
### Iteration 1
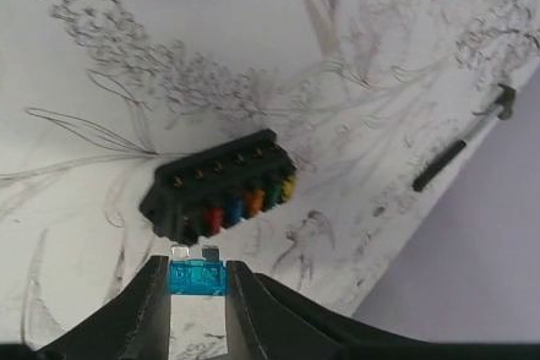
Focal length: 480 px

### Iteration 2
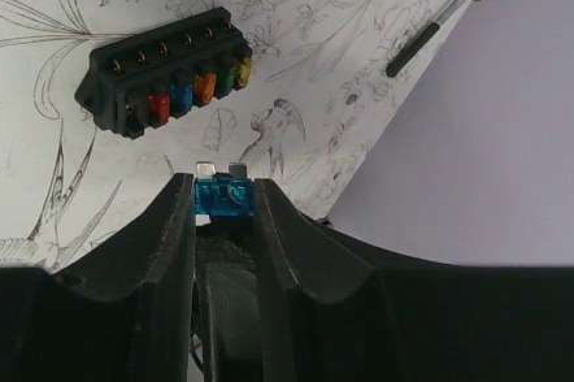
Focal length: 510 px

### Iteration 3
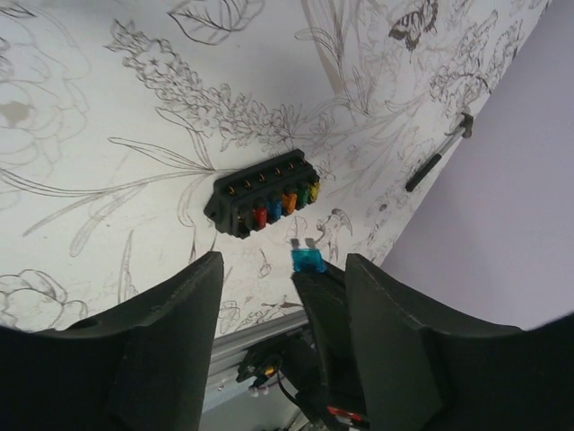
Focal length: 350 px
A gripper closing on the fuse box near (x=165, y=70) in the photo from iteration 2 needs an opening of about 51 mm.
